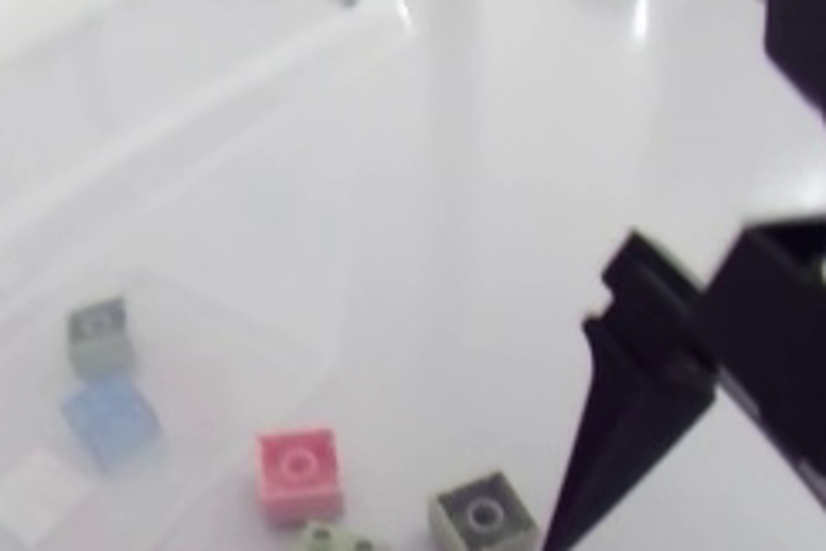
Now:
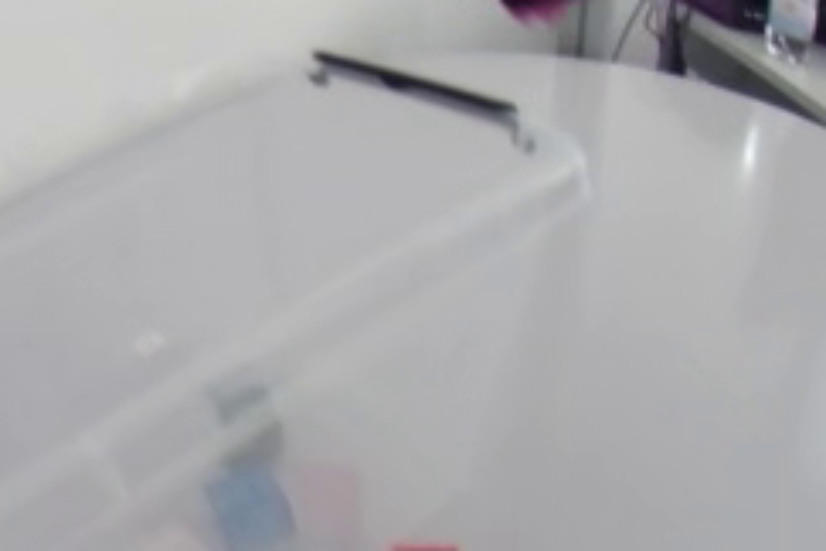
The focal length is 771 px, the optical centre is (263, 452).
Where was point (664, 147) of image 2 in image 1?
[542, 15]
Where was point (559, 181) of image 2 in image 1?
[374, 23]
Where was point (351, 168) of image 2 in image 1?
[176, 55]
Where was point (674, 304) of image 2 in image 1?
[557, 163]
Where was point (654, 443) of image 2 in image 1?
[543, 304]
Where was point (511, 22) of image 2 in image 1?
out of view
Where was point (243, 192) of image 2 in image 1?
[73, 99]
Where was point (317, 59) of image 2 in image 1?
out of view
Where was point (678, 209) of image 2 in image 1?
[558, 71]
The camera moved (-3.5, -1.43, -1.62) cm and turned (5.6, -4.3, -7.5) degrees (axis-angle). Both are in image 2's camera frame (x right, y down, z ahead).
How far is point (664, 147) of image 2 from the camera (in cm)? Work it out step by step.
In image 1: (542, 15)
Lens distortion: too large to triangulate
Depth ≈ 64.6 cm
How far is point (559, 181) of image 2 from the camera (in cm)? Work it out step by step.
In image 1: (374, 23)
Lens distortion: too large to triangulate
Depth ≈ 23.3 cm
